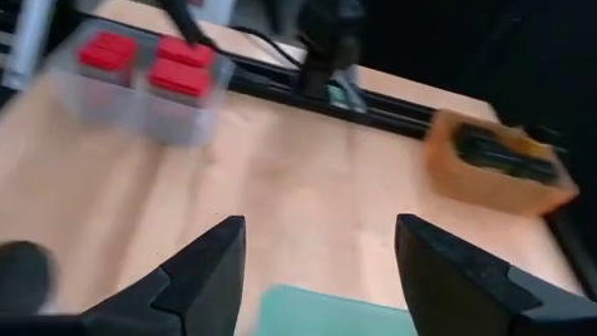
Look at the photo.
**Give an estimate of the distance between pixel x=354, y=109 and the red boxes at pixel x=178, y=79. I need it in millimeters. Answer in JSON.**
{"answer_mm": 281}

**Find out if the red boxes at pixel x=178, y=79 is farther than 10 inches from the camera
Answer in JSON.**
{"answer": true}

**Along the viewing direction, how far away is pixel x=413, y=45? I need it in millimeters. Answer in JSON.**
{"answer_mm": 1361}

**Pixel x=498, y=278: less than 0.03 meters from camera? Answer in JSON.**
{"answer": false}

